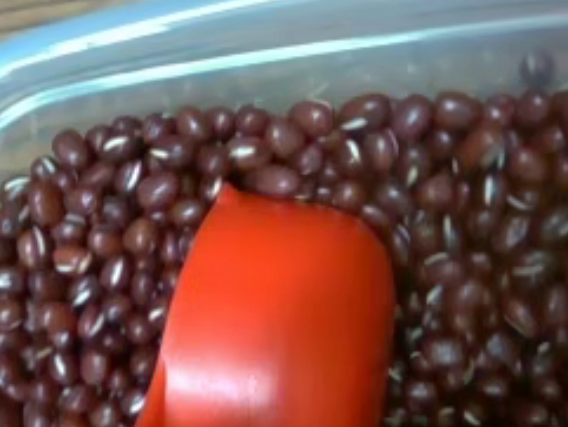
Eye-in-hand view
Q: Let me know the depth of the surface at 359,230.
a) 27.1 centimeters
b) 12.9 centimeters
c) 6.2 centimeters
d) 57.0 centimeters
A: b
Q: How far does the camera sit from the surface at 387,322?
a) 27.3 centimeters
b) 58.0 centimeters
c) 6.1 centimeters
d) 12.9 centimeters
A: d
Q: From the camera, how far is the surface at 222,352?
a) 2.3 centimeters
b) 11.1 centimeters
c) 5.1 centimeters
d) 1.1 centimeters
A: b
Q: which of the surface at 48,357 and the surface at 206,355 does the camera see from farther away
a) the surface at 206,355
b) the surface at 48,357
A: b
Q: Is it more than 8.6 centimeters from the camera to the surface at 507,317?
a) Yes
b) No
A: a
